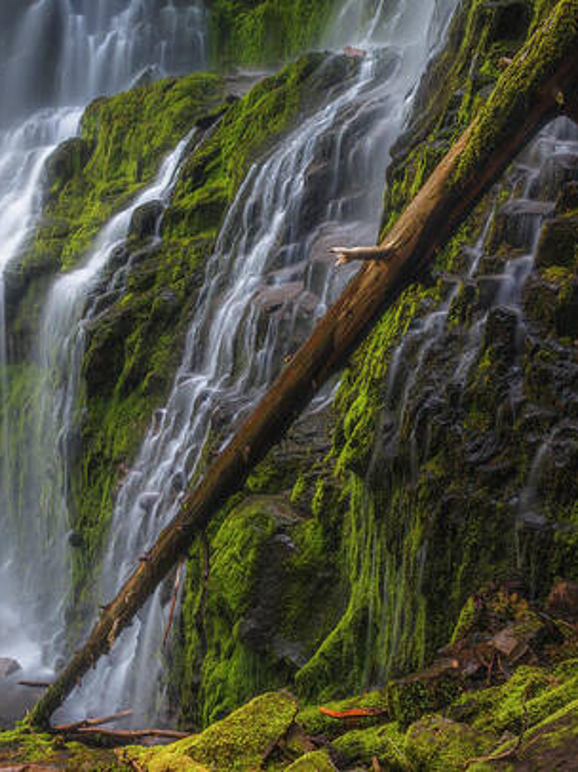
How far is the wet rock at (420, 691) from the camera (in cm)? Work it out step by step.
Edge pixels: (387, 709), (462, 674)
Real size ≈ 34.1 cm
Size in pixels = √((462 − 387)² + (709 − 674)²) = 83 px
Focal length ≈ 630 px
Distance from the camera = focal length × real size / size in pixels = 630 × 34.1 / 83 = 258.8 cm
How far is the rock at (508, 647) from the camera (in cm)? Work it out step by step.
Edge pixels: (500, 657), (527, 633)
Real size ≈ 15.2 cm
Size in pixels = √((527 − 500)² + (657 − 633)²) = 36 px
Distance from the camera = focal length × real size / size in pixels = 630 × 15.2 / 36 = 266.0 cm
